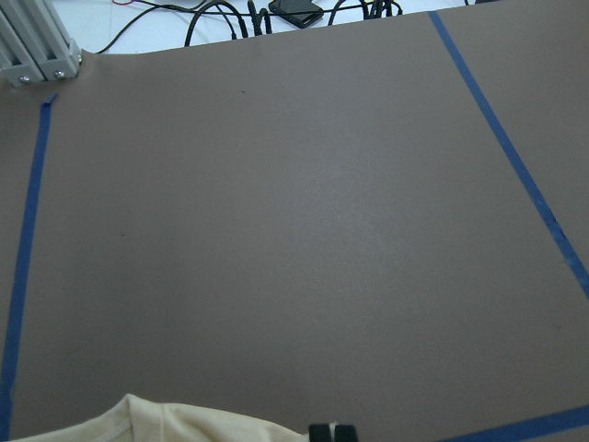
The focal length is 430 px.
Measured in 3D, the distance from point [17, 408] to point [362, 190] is 28 cm.
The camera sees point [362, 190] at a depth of 35 cm.
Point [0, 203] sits 35 cm from the camera.
